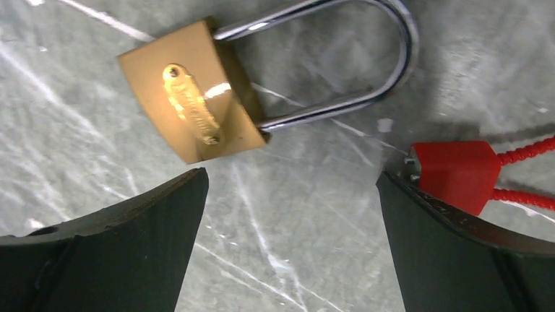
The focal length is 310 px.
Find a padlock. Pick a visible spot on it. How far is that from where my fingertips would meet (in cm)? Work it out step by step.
Where the fingertips would meet: pixel (292, 177), depth ≈ 14.9 cm
Padlock: pixel (183, 71), depth ≈ 12.1 cm
Ahead = object depth - fingertip depth = 12.1 - 14.9 = -2.8 cm
Right of the fingertips ≈ -4.1 cm
Down from the fingertips ≈ -4.4 cm
Straight-line distance = √(ahead² + right² + down²) = √((-2.8)² + (-4.1)² + (-4.4)²) = 6.6 cm
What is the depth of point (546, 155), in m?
0.131
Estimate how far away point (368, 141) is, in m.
0.142
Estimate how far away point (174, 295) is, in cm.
11.5
